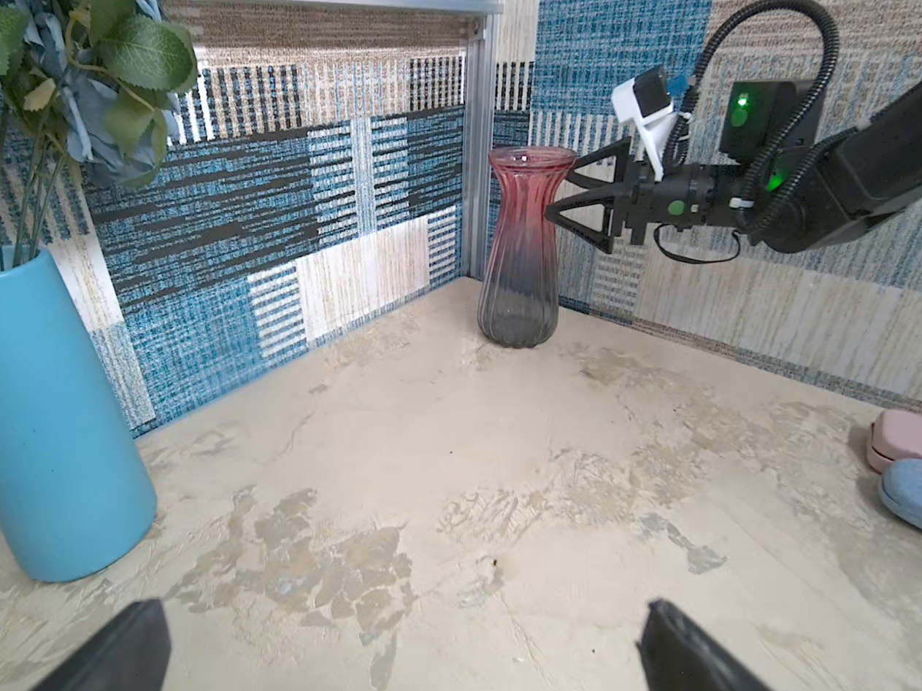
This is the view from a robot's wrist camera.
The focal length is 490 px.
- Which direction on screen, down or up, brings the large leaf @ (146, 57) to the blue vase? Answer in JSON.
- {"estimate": "down"}
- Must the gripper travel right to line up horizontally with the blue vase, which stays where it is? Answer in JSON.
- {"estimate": false}
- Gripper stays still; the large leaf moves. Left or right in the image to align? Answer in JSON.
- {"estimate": "right"}
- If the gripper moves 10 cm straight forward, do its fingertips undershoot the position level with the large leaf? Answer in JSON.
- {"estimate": true}
